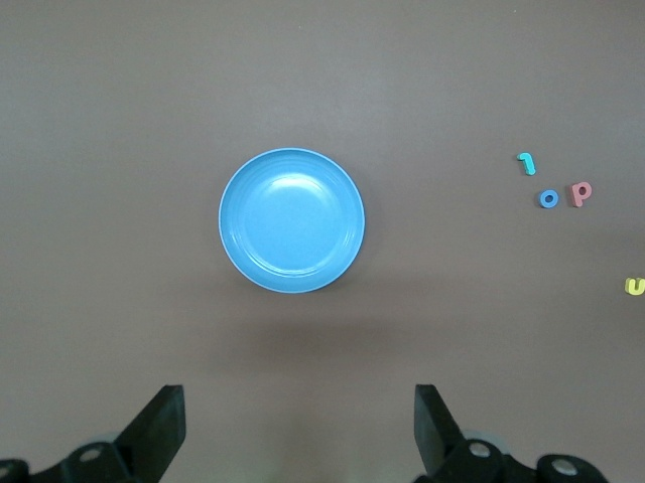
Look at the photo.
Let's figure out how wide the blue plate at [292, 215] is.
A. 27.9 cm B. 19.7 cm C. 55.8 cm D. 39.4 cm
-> B.
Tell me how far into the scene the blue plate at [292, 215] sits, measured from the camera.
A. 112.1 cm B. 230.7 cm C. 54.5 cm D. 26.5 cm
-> C.
